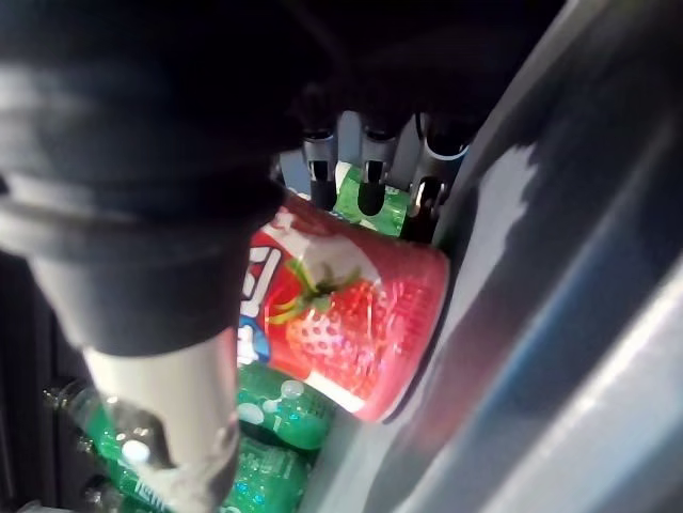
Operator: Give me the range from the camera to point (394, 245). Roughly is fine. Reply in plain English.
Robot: 11 cm.
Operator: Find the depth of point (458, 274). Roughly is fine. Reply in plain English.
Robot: Approximately 10 cm.
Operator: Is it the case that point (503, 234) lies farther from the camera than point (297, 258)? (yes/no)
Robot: No
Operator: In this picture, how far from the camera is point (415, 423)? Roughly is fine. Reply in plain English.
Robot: About 9 cm from the camera.
